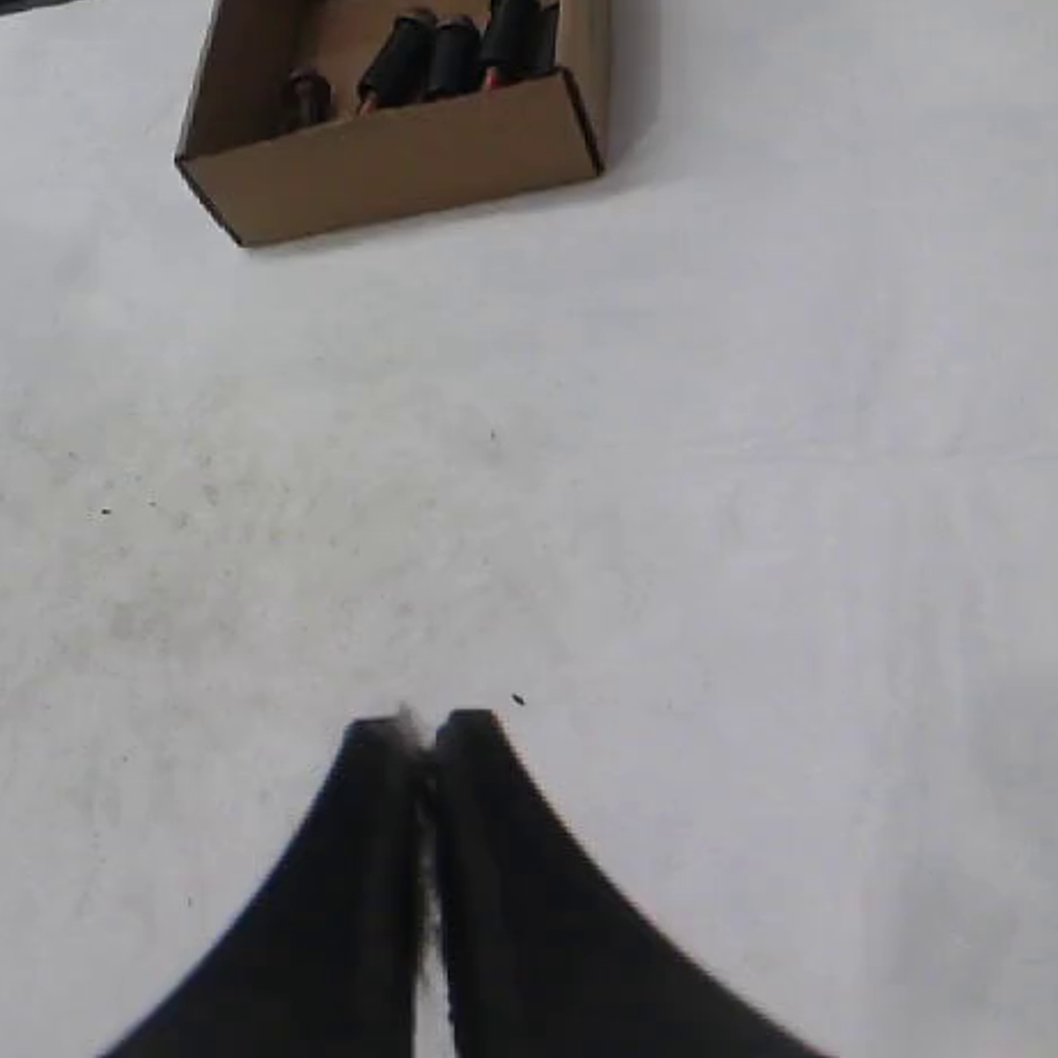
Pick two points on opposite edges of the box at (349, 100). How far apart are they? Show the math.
True size ≈ 15.6 cm
Edge pixels: (191, 100), (607, 100)
Apparent size = 607 − 191 = 416 px
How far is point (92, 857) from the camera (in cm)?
33.0
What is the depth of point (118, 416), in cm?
42.1
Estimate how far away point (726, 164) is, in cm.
36.8
